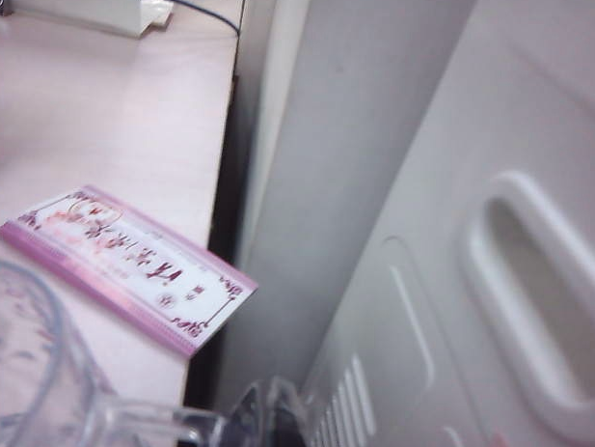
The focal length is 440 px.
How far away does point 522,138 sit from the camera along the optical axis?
14.8 cm

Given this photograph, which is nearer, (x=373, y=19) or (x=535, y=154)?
(x=535, y=154)

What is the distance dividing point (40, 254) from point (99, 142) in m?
0.13

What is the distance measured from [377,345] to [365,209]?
0.09 metres

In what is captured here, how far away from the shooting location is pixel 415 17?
0.714 feet

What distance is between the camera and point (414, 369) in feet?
0.65

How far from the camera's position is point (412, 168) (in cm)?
22.4

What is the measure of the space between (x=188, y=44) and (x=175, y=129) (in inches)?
8.24

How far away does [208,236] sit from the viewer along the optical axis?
28.4 centimetres

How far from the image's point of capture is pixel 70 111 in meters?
0.36

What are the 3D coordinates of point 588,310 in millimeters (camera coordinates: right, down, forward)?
(76, 23, 114)

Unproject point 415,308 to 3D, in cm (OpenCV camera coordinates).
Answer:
(5.5, 4.0, 20.4)

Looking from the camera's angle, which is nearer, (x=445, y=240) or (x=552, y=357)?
(x=552, y=357)

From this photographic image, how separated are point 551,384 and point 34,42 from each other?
0.51m

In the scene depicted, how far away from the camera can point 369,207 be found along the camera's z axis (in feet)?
0.94

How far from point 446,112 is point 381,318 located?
4.40 inches

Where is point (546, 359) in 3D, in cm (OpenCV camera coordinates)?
(7.2, 3.9, 12.6)

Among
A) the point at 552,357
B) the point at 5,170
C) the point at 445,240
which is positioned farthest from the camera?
the point at 5,170

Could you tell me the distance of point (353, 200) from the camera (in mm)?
286

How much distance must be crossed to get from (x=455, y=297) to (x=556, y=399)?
5.7cm

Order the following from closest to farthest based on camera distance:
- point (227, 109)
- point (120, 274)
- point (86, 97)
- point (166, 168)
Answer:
point (120, 274)
point (166, 168)
point (86, 97)
point (227, 109)

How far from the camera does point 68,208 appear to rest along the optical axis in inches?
10.33

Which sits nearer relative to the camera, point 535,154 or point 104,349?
point 535,154
